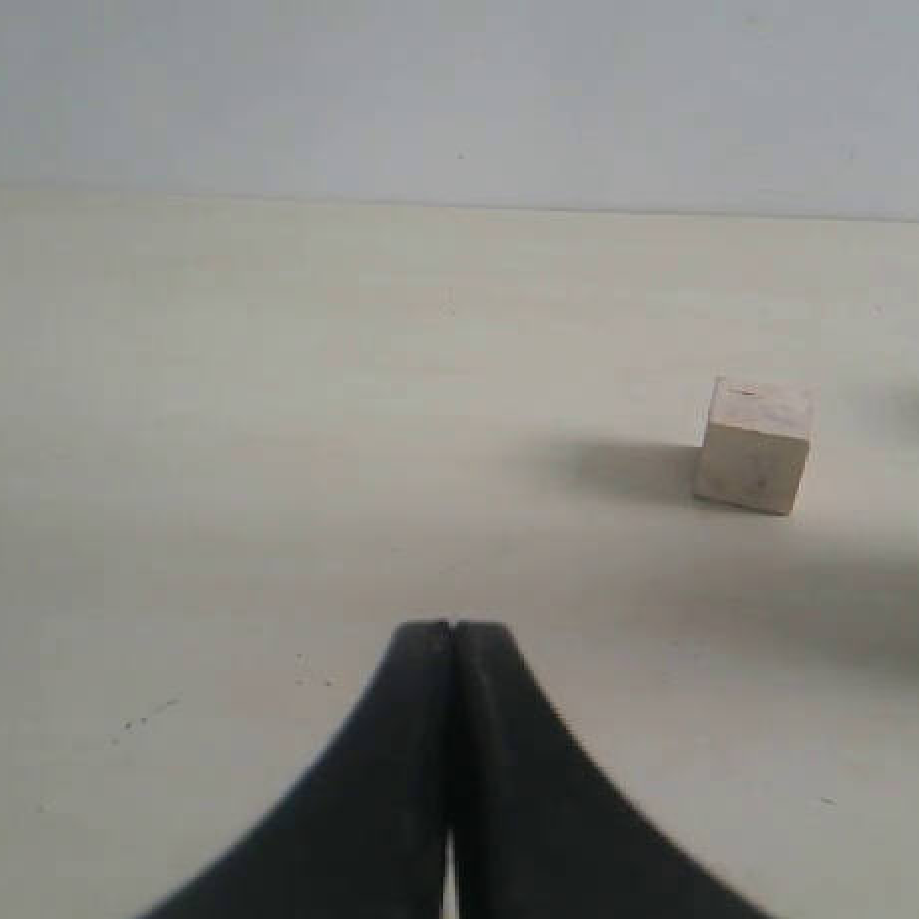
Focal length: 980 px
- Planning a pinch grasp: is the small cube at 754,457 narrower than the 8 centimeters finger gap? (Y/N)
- Y.
